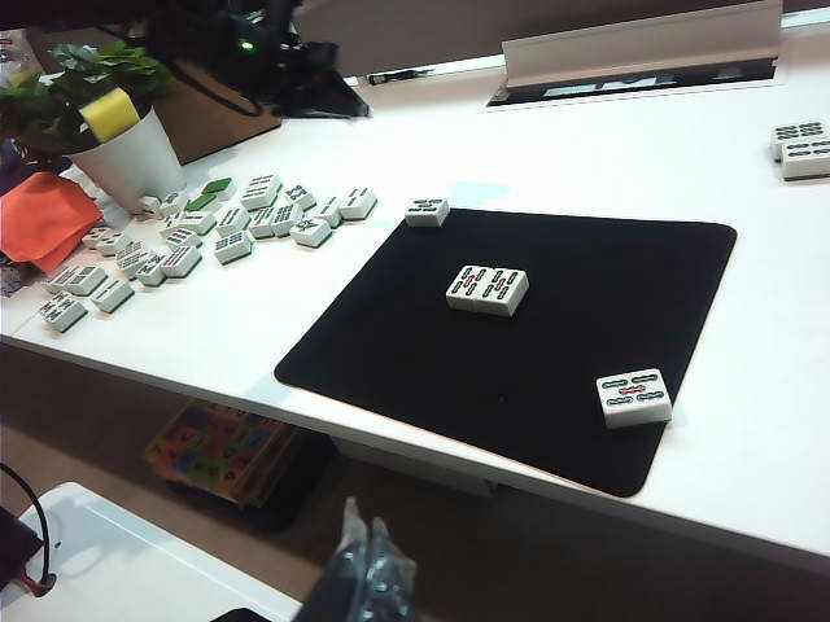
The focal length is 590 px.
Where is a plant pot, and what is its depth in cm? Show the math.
Location: (134, 165)
Opposite edges: (100, 186), (170, 147)
Span in pixels = √((170 − 100)² + (186 − 147)²) = 80 px
Actual span ≈ 12.9 cm
Depth = focal length × actual span ÷ span in pixels = 590 × 12.9 ÷ 80 = 95.1 cm
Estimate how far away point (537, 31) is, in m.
0.899
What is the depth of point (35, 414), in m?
2.074
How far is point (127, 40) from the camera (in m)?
0.456
